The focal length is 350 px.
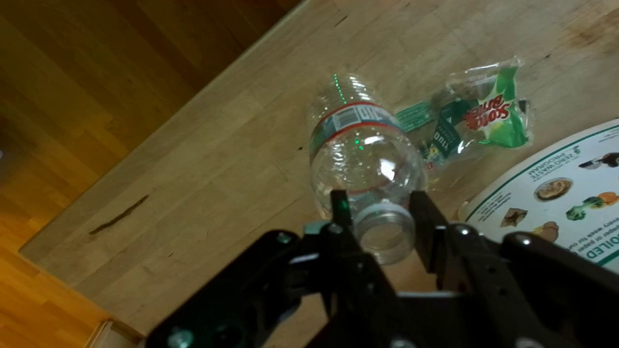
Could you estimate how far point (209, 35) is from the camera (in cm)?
110.9

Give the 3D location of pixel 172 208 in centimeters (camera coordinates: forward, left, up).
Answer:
(36.0, 14.1, -3.4)

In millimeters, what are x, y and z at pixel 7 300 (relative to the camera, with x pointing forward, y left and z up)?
(1553, 1331, -550)

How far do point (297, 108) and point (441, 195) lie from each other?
0.569ft

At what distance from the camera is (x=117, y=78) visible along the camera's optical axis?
1.160 m

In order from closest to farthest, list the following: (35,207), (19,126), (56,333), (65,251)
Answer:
1. (65,251)
2. (19,126)
3. (35,207)
4. (56,333)

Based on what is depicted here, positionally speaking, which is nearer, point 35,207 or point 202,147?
point 202,147

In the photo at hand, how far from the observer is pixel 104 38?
1107 mm

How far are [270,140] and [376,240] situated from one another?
0.201 metres

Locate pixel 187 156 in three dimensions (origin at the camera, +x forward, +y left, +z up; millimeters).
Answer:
(335, 117, 17)

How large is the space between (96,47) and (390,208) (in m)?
1.269

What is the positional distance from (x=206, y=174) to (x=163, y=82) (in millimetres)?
962

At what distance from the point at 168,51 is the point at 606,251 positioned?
1.192m

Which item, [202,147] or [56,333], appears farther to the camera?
[56,333]

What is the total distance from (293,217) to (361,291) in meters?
0.285

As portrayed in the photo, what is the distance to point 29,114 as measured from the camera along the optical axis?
3.948ft

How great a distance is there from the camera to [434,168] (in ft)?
1.040

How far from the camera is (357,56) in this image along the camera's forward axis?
30.1cm

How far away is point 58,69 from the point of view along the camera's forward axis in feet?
3.746

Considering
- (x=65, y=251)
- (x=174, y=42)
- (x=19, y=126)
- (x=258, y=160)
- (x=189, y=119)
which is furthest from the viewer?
(x=19, y=126)

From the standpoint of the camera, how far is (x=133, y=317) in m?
0.426

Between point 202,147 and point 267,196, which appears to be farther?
point 267,196

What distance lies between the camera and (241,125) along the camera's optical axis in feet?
1.062
